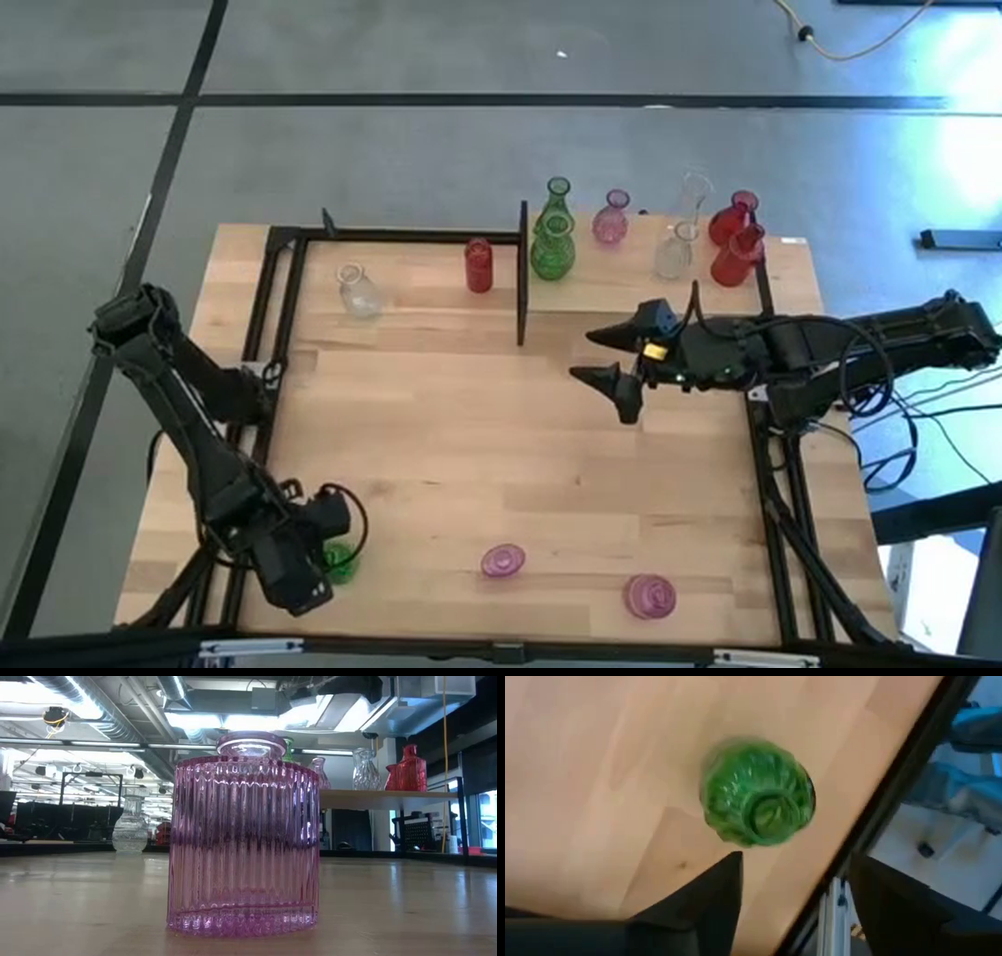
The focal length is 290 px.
Distance from the claw tips to the small green vase at (758, 803) is estimated at 2 inches.
